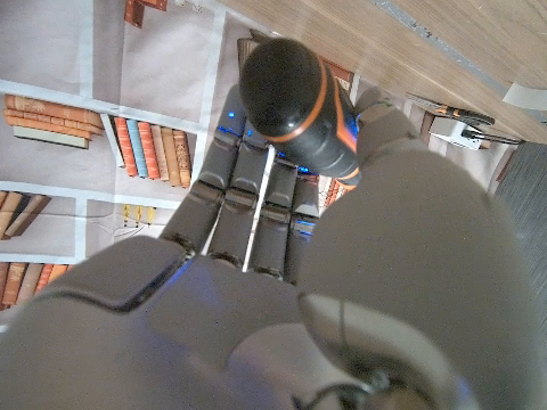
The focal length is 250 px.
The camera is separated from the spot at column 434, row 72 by 420 mm.
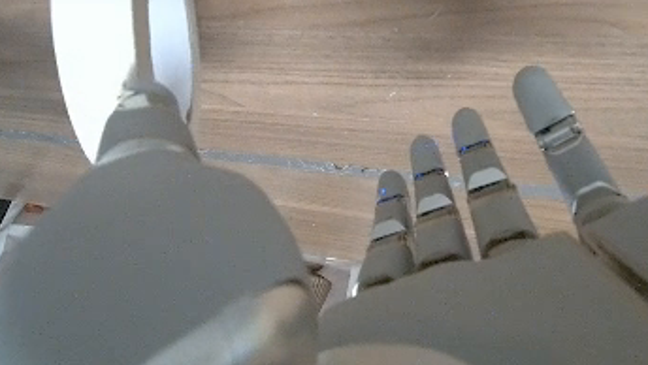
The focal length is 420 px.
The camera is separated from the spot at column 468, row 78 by 241 mm.
